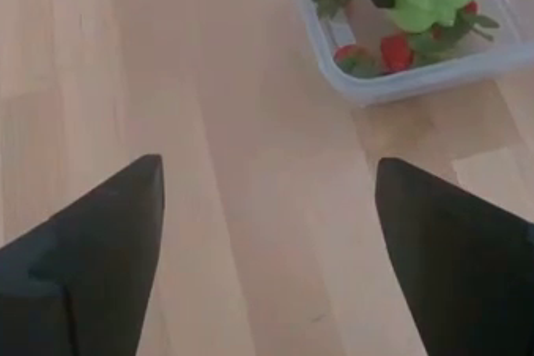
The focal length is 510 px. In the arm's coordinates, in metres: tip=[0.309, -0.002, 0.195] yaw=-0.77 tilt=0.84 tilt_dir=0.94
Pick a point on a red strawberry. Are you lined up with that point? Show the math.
Red strawberry: pixel (396, 52)
Going straight down, the gripper lands at: (300, 296)
Offset right in the picture ≈ 0.069 m
Offset up in the picture ≈ 0.140 m
Picture right, in the arm's axes = (cos(yaw), sin(yaw)) = (cos(-0.77), sin(-0.77)) = (0.718, -0.696)
Picture up, in the arm's axes = (-sin(yaw), cos(yaw)) = (0.696, 0.718)
Move = offset right · picture right + offset up · picture up = 0.069 · (0.718, -0.696) + 0.140 · (0.696, 0.718) = (0.147, 0.052) m
New position = tip + move = (0.309, -0.002) + (0.147, 0.052) = (0.456, 0.050) m
Distance to move = √(0.147² + 0.052²) = 0.156 m
Lined up (within 0.02 m)? 0.156 ≥ 0.02, so no
